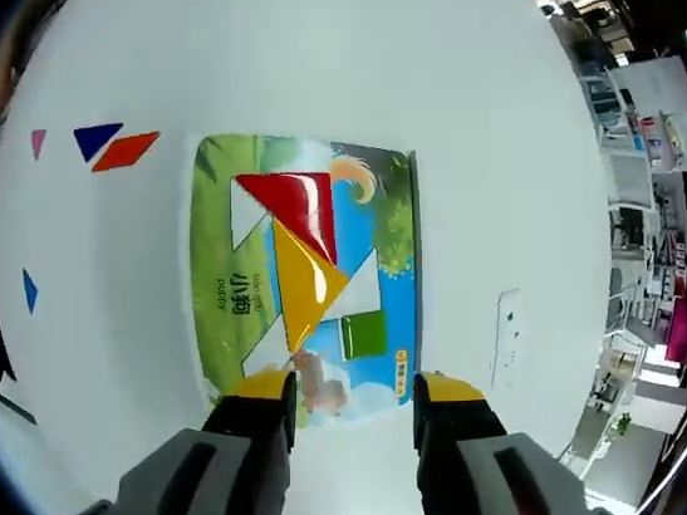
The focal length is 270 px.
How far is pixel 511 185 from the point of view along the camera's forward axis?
26.7cm

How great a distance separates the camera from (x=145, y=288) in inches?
5.81

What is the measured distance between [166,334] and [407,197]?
0.666 ft

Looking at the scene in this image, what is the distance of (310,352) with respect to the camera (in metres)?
0.165

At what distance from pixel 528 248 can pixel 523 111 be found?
0.210 meters

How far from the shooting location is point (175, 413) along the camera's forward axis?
154mm

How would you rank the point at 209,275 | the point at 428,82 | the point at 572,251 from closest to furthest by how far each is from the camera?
the point at 209,275, the point at 428,82, the point at 572,251

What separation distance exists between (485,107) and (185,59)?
0.323 m

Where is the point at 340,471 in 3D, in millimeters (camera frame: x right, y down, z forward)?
(-5, 217, 204)

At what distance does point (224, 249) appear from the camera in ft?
0.481

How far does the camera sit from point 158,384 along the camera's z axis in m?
0.150

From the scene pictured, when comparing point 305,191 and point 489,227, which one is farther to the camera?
point 489,227

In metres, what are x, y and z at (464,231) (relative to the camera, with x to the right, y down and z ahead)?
(0.117, -0.025, 0.238)

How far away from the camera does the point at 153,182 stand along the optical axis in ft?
0.480

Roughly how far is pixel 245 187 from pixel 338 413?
16.8 cm

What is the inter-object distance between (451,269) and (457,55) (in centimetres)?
26.5

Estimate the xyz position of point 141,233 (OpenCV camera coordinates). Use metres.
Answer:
(-0.141, -0.016, 0.145)

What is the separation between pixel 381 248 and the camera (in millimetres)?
180

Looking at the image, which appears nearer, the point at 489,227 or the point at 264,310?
the point at 264,310

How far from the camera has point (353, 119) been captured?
19.4 centimetres

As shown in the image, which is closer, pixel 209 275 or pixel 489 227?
pixel 209 275

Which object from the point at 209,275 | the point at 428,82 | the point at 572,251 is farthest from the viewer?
the point at 572,251

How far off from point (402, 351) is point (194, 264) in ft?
0.508
